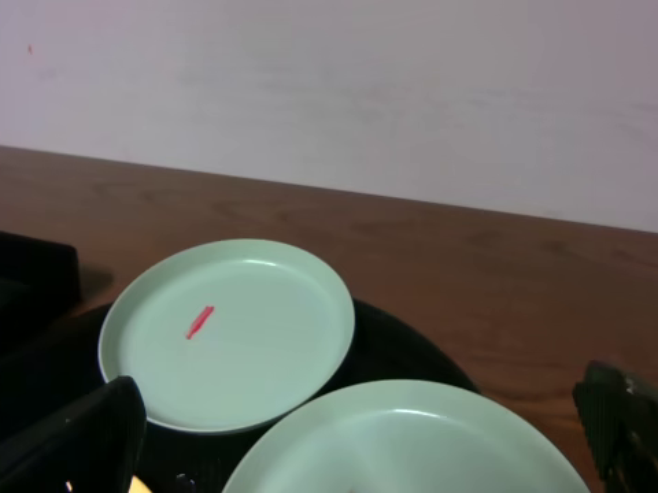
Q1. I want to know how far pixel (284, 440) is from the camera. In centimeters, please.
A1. approx. 26.0 cm

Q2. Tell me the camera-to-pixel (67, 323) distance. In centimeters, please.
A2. approx. 36.0 cm

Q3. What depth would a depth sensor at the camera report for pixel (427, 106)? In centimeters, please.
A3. approx. 55.9 cm

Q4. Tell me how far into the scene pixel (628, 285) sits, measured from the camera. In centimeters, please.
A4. approx. 44.5 cm

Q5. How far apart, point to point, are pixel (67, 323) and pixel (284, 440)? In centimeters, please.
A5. approx. 21.4 cm

